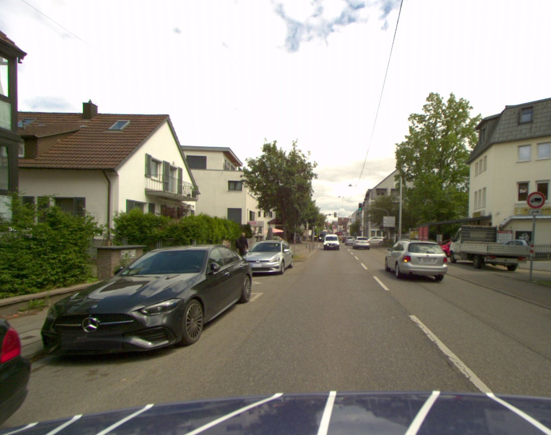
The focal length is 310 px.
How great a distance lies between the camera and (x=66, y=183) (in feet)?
58.4

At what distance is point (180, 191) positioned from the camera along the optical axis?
23094 mm

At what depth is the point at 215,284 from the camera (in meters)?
5.80

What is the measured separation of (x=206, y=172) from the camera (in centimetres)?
3251

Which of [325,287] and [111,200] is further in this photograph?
[111,200]

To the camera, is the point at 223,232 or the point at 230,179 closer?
the point at 223,232

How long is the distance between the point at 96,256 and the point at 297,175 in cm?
1111

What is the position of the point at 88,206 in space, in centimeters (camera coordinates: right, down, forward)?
(-904, -45, 1748)

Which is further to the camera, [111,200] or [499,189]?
[499,189]

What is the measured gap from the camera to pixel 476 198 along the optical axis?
87.2 ft

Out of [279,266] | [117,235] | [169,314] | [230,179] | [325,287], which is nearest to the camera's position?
[169,314]

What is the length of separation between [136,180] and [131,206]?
4.96ft

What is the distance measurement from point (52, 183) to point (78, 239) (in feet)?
37.0

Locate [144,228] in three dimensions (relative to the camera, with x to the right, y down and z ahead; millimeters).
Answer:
(-5331, 510, 14250)

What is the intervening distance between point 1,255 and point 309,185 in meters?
14.9

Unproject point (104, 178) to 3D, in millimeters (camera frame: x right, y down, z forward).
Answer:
(-8035, -1807, 17000)

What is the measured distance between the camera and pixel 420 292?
27.5 ft

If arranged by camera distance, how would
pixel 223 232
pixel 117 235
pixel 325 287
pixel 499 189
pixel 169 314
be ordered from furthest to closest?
pixel 499 189, pixel 223 232, pixel 117 235, pixel 325 287, pixel 169 314

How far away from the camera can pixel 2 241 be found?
7100mm

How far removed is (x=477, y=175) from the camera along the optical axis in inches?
1046

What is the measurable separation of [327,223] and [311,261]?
5261 centimetres

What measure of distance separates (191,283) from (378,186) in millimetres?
63046

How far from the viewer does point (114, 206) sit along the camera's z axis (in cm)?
1723
